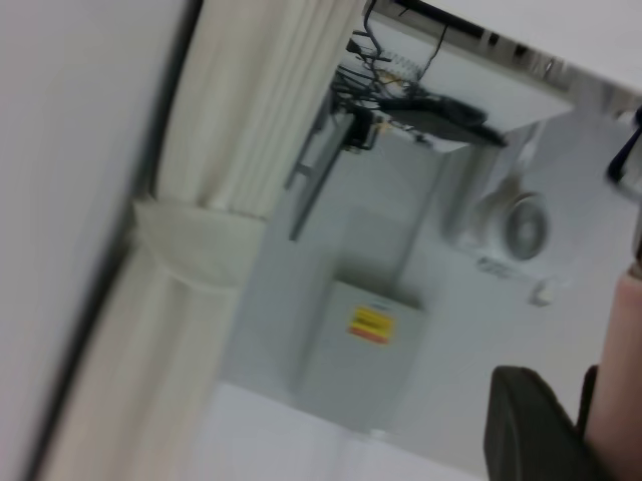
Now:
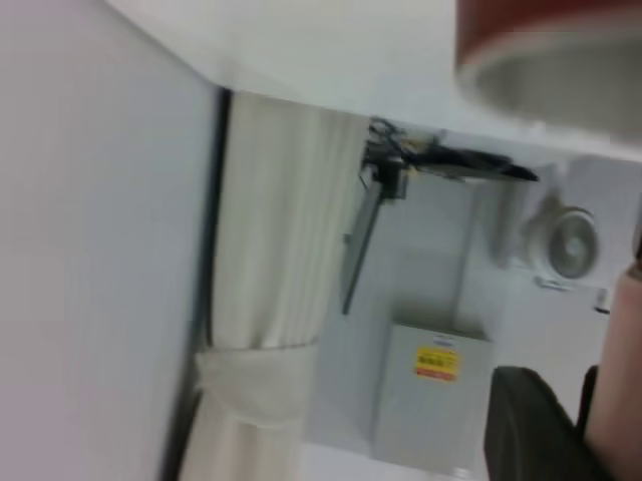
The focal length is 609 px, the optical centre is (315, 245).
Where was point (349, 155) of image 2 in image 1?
[336, 19]
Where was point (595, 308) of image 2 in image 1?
[531, 299]
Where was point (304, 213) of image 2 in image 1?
[278, 68]
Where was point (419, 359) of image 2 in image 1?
[355, 318]
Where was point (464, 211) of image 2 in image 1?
[426, 182]
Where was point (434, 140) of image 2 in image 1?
[416, 77]
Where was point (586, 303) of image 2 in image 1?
[523, 292]
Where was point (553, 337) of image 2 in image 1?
[485, 318]
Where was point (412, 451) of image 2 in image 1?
[331, 406]
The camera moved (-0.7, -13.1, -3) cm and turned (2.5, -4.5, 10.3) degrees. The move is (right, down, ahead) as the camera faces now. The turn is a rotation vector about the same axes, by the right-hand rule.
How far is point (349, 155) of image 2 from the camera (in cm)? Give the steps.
Same point in image 1: (336, 19)
Lens distortion: small
Without the rotation = (336, 19) rotated by (-2.5, 4.5, -10.3) degrees = (345, 44)
Disparity in y = 44 - 155 = -111 px
Pixels from centre = 44 - 245 = -201 px
Depth = (focal length * move down - pixels from centre * move ahead) / disparity = (609 * (-13.1) - (-201) * (-3)) / (-111) = (-7977.9 - 603) / (-111) = -8580.9 / (-111) = 77.3 cm
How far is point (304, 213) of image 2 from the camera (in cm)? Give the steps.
Same point in image 1: (278, 68)
Lens distortion: small
Without the rotation = (278, 68) rotated by (-2.5, 4.5, -10.3) degrees = (298, 102)
Disparity in y = 102 - 213 = -111 px
Pixels from centre = 102 - 245 = -143 px
Depth = (focal length * move down - pixels from centre * move ahead) / disparity = (609 * (-13.1) - (-143) * (-3)) / (-111) = (-7977.9 - 429) / (-111) = -8406.9 / (-111) = 75.7 cm
